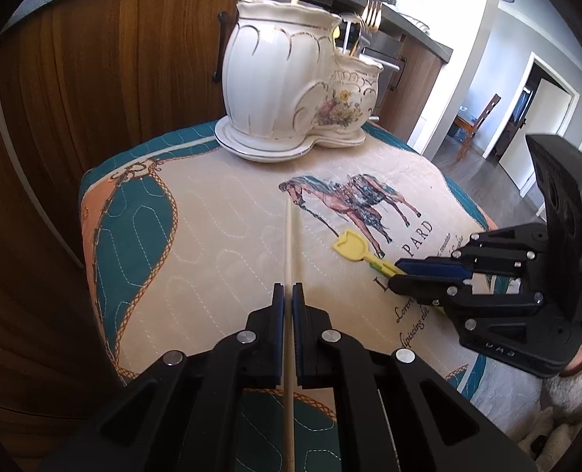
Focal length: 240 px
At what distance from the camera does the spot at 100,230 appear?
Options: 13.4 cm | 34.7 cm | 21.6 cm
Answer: 13.4 cm
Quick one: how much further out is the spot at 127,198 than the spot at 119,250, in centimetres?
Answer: 2.6 cm
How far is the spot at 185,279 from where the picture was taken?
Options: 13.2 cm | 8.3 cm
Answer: 13.2 cm
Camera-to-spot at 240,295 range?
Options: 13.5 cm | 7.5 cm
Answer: 13.5 cm
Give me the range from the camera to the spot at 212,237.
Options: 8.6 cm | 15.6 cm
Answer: 15.6 cm
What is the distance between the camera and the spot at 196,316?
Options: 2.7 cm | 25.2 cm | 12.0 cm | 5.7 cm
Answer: 12.0 cm
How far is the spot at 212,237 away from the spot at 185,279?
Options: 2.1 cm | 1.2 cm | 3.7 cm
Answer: 3.7 cm
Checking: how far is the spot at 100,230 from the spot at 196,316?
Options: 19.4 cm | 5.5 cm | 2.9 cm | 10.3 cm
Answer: 10.3 cm
